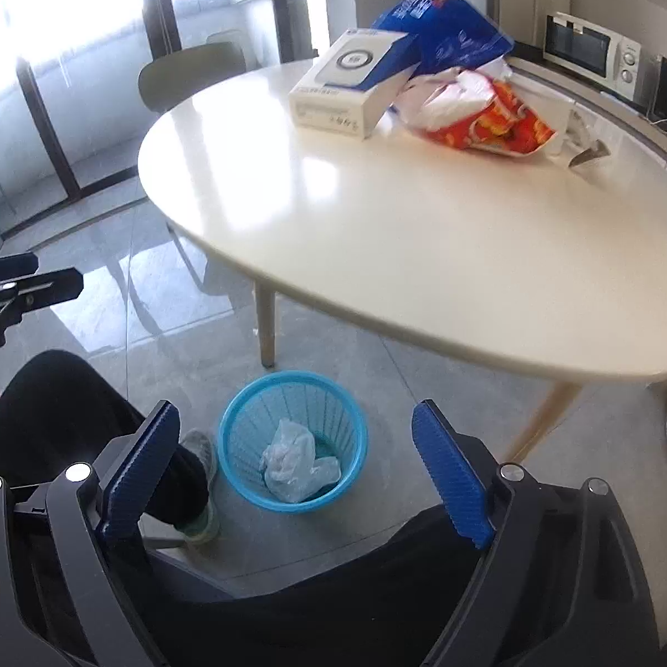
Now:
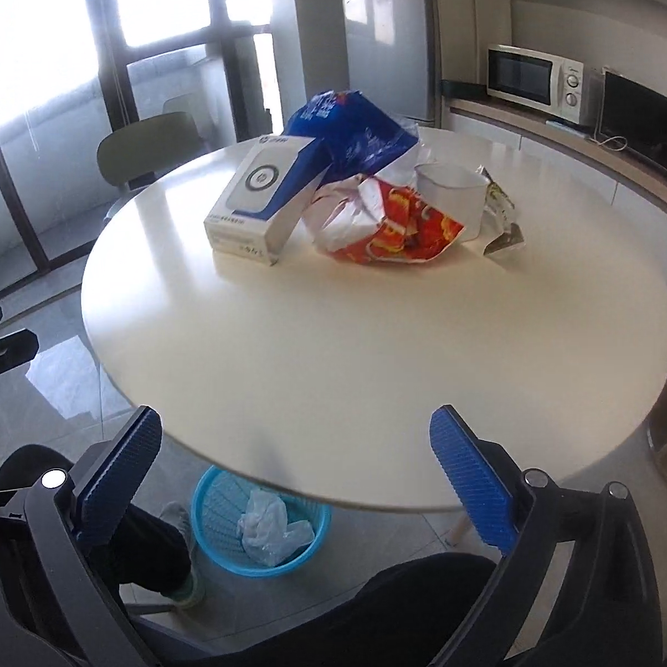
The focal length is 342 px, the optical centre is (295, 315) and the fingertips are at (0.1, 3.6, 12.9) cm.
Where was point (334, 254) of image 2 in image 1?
[431, 134]
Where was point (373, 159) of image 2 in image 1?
[466, 59]
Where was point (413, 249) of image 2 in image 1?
[511, 140]
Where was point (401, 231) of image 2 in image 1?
[507, 115]
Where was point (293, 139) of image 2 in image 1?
[385, 33]
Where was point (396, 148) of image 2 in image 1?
[492, 50]
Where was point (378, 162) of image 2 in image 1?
[472, 61]
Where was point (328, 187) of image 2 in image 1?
[421, 78]
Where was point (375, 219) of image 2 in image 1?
[484, 97]
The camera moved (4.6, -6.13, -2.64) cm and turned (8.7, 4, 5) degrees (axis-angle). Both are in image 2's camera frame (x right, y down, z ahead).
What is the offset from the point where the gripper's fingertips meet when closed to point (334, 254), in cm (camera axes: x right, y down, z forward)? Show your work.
In image 1: (431, 134)
Lens distortion: too large to triangulate
Depth ≈ 28.9 cm
Right of the camera = (x - centre x) * depth / focal length = (334 - 295) * 28.9 / 342 = 3.3 cm
Down from the camera = (y - centre y) * depth / focal length = (254 - 315) * 28.9 / 342 = -5.2 cm
From the fingertips = (right, down, depth) - fingertips = (3.3, -5.2, 28.9) - (0.1, 3.6, 12.9) = (3.2, -8.8, 16.0) cm
Between the fingers? no
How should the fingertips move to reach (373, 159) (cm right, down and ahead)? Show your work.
In image 1: (466, 59)
Lens distortion: too large to triangulate
Depth ≈ 27.0 cm
Right of the camera ≈ 6.7 cm
Down from the camera ≈ -13.6 cm
From the fingertips = (right, down, depth) - fingertips = (6.7, -13.6, 27.0) - (0.1, 3.6, 12.9) = (6.6, -17.2, 14.1) cm
Between the fingers? no
